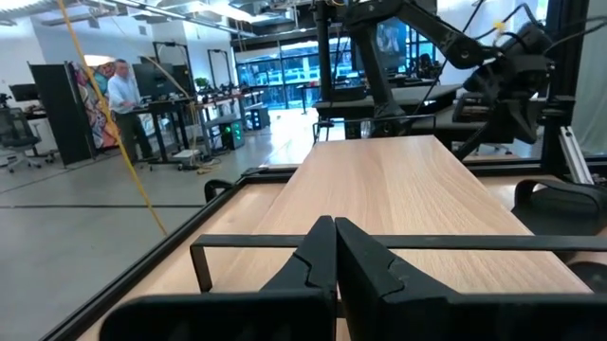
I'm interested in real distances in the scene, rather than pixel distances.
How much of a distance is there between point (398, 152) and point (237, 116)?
4651mm

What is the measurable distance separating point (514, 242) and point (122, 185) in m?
4.461

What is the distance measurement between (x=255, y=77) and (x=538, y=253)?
5.282 metres

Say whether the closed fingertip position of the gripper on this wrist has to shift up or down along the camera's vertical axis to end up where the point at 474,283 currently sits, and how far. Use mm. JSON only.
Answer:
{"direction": "down", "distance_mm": 41}

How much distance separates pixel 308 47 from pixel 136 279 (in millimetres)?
4845

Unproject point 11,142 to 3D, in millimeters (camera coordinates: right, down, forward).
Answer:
(-4494, -484, 4642)

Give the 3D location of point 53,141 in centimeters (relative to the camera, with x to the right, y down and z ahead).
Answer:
(-415.8, -53.8, 499.9)

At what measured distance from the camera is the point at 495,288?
0.161 m

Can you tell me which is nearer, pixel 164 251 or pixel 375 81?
pixel 164 251

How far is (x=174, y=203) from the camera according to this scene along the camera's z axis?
3.160 metres

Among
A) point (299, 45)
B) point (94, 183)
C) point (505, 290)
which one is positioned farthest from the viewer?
point (299, 45)

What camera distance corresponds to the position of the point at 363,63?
2.346 feet

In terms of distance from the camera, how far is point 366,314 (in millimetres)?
69

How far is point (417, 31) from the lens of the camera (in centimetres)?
63.0

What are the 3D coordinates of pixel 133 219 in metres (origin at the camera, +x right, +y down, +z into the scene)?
(-1.628, 0.425, 2.871)

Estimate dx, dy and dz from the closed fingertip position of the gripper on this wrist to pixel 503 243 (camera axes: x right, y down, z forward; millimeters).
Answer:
(79, 13, 28)

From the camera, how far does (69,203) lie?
3.450m

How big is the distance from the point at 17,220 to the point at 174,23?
11.657 feet

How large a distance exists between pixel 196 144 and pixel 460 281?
504.3 cm

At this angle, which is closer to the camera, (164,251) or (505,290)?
(505,290)

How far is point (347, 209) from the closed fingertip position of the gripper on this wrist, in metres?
0.164

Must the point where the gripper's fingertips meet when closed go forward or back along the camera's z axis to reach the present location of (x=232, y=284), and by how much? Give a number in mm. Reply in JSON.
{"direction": "forward", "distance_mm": 74}

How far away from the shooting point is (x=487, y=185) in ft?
2.186

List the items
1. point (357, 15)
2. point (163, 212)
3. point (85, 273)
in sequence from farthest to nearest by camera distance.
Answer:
point (163, 212) > point (85, 273) > point (357, 15)

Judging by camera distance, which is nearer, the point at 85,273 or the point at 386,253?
the point at 386,253

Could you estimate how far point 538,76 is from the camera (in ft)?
1.642

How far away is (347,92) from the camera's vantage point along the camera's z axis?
1255mm
